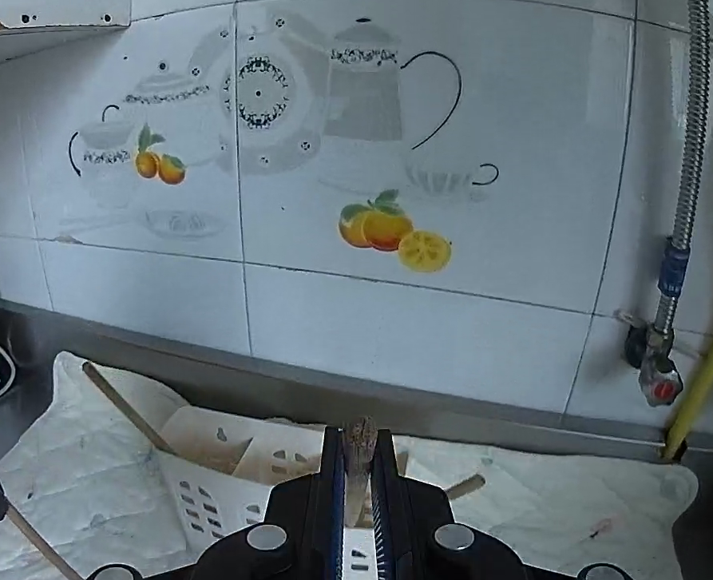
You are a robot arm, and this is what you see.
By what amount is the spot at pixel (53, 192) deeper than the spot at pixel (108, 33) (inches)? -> around 4.1 inches
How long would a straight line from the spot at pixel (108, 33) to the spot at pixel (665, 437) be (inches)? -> around 27.4 inches
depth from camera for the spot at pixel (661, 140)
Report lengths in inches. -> around 12.6 inches
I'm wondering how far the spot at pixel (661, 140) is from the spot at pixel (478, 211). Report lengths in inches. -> around 6.5 inches
